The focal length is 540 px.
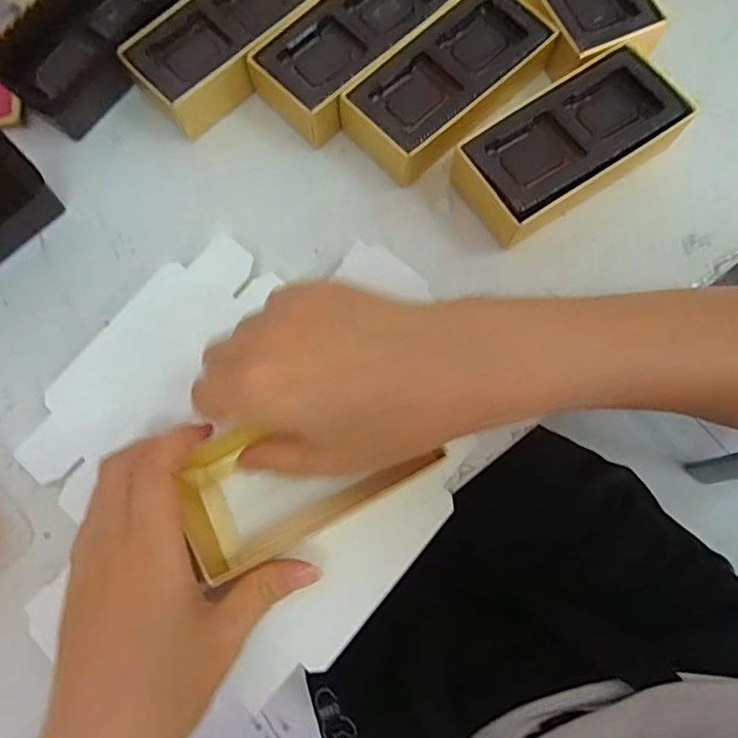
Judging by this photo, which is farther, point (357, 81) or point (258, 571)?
point (357, 81)

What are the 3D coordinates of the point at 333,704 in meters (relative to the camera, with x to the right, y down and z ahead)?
(-0.030, 0.272, 0.439)

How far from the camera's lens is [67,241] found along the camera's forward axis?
0.312m

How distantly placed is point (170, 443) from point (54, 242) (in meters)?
0.175

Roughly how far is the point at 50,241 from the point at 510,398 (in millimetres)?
280

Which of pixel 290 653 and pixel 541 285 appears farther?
pixel 541 285

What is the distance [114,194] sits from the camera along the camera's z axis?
0.317 metres

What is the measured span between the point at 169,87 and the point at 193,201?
0.069 metres

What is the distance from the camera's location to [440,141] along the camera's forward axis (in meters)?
0.316

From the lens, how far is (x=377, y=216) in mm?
314

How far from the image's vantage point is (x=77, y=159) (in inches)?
12.80

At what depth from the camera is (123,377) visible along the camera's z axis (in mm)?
275

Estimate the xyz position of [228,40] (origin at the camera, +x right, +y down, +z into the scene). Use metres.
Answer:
(-0.083, -0.193, 0.314)

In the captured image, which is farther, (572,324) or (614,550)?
(614,550)

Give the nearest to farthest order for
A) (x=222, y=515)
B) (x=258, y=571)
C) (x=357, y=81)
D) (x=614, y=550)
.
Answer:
(x=258, y=571) → (x=222, y=515) → (x=357, y=81) → (x=614, y=550)

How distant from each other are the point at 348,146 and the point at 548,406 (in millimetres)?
207

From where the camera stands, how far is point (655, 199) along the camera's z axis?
1.027 feet

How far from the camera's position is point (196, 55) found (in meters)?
0.314

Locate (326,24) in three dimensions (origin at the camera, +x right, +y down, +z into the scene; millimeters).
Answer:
(-25, -197, 310)

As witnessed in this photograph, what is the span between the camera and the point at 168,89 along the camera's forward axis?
1.019ft

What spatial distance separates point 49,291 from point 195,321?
0.096 metres

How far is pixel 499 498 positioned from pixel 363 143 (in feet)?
0.908

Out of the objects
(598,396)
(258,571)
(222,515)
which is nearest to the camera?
(598,396)
